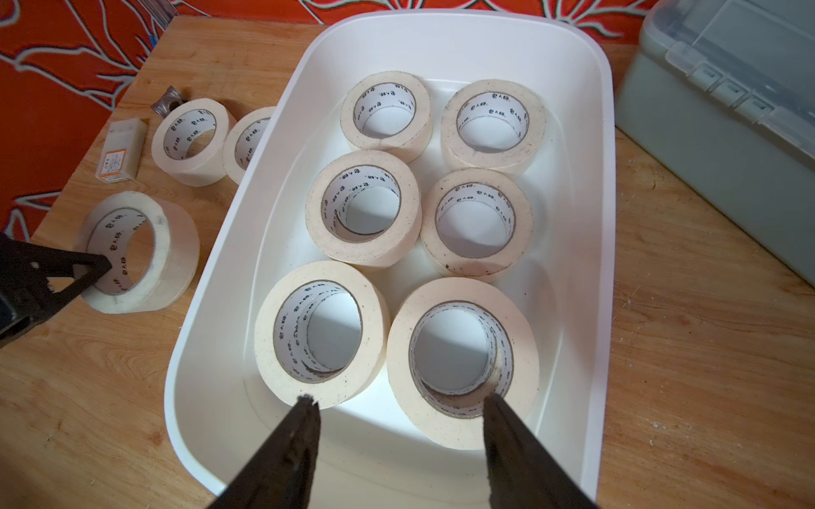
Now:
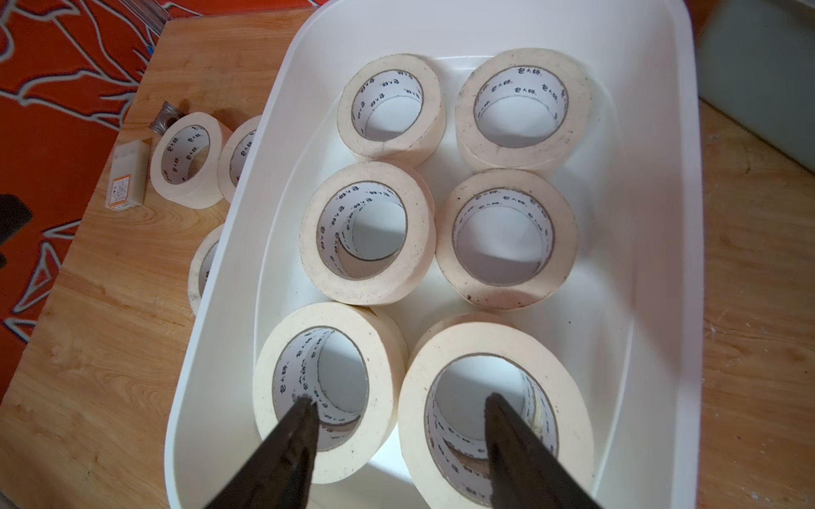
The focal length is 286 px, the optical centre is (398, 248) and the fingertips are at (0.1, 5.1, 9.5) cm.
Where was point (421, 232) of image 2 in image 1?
[412, 207]
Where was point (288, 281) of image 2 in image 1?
[285, 252]
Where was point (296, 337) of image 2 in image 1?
[297, 289]
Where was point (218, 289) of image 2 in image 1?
[226, 249]
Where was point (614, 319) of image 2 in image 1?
[557, 288]
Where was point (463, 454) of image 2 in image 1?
[437, 392]
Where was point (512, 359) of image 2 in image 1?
[481, 305]
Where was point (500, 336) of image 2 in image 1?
[473, 287]
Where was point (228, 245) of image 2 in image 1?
[238, 210]
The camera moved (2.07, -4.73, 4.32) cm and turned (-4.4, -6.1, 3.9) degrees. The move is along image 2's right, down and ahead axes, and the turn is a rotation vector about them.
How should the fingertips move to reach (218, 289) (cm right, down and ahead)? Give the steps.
Same point in image 1: (226, 249)
Lens distortion: small
Without the rotation = (226, 249) rotated by (4.4, 6.1, -3.9) degrees = (265, 238)
Disparity in y = 238 − 289 = -51 px
Pixels from centre = 238 − 248 = -10 px
Depth = (focal length × move down − pixels from centre × move ahead) / disparity = (286 × (-4.73) − (-10) × 4.32) / (-51) = (-1352.78 − (-43.2)) / (-51) = -1309.58 / (-51) = 25.7 cm
Right of the camera ≈ -16.2 cm
Down from the camera ≈ 3.4 cm
From the fingertips = (right, down, depth) − fingertips = (-16.2, 3.4, 25.7) − (0.1, 5.1, 9.5) = (-16.3, -1.7, 16.2) cm
Between the fingers? no
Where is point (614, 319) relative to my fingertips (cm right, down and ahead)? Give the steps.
Same point in image 1: (557, 288)
Lens distortion: small
Without the rotation = (557, 288) rotated by (4.4, 6.1, -3.9) degrees = (600, 255)
Disparity in y = 255 − 319 = -64 px
Pixels from centre = 255 − 248 = 7 px
Depth = (focal length × move down − pixels from centre × move ahead) / disparity = (286 × (-4.73) − 7 × 4.32) / (-64) = (-1352.78 − 30.24) / (-64) = -1383.02 / (-64) = 21.6 cm
Right of the camera ≈ 16.3 cm
Down from the camera ≈ 5.0 cm
From the fingertips = (right, down, depth) − fingertips = (16.3, 5.0, 21.6) − (0.1, 5.1, 9.5) = (16.2, -0.1, 12.1) cm
Between the fingers? no
